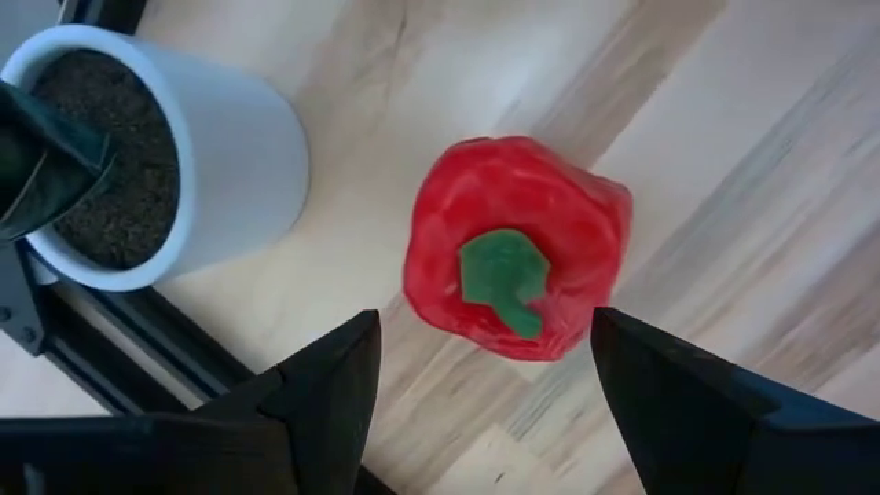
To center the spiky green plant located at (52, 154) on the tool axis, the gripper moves 130 millimetres left and 37 millimetres up.
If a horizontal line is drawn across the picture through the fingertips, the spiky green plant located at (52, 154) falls above it.
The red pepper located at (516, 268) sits 25 millimetres from the gripper's fingertips.
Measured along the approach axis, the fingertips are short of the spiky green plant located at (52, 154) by 40 millimetres.
